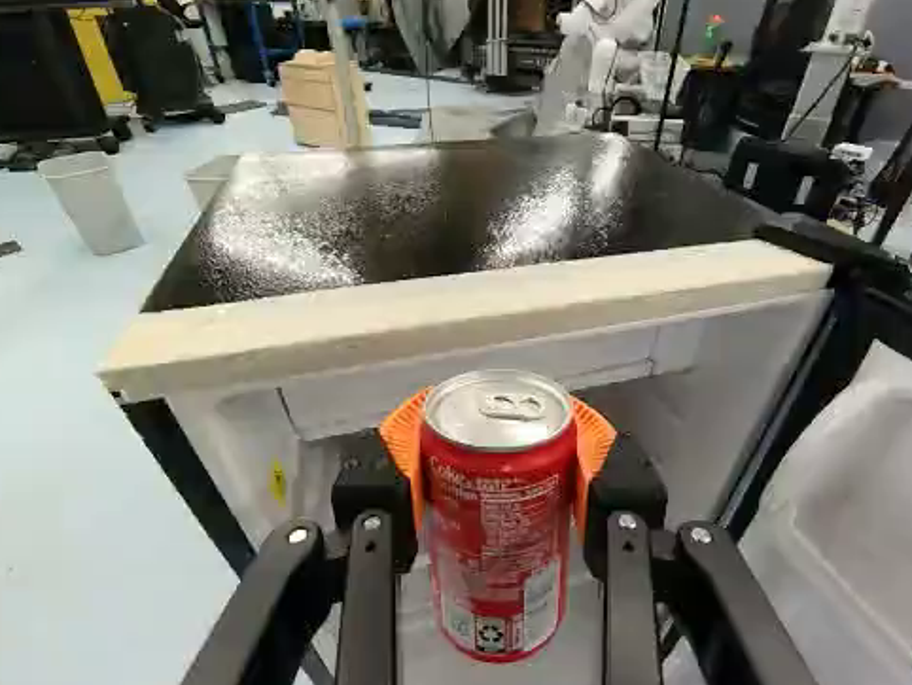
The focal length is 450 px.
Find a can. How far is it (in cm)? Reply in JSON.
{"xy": [509, 581], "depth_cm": 16.2}
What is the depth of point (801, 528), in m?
0.322
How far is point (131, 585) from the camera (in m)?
0.883
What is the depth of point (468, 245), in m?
0.334
